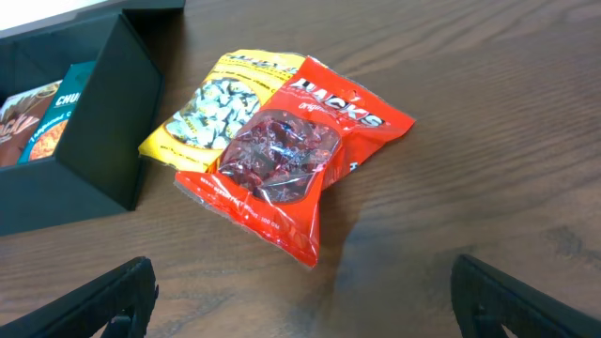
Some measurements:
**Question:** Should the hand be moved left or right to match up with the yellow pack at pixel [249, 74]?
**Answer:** Left.

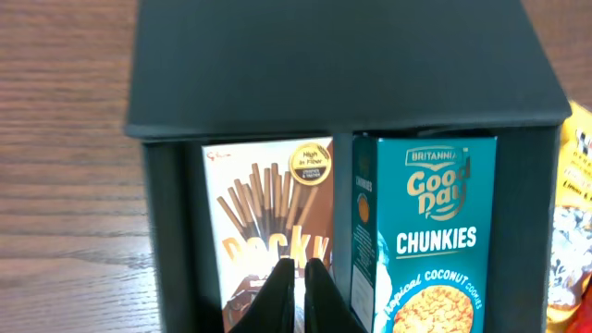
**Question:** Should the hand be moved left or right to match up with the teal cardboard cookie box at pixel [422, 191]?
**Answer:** Right.

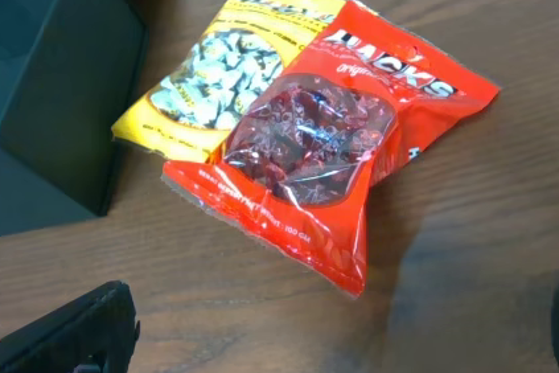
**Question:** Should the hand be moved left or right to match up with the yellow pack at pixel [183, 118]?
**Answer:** Left.

